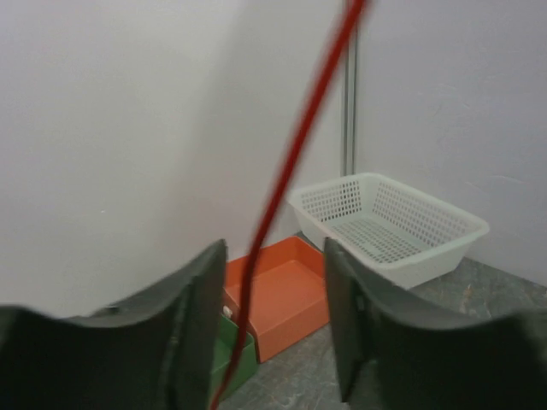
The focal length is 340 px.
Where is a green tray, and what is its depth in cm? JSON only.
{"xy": [226, 333], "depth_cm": 49.1}
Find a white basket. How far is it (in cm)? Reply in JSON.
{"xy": [408, 235], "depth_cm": 74.2}
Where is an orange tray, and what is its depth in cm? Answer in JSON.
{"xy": [289, 305], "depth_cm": 58.3}
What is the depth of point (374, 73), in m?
0.753
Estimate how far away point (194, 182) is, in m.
0.616
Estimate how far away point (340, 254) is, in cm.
12.3
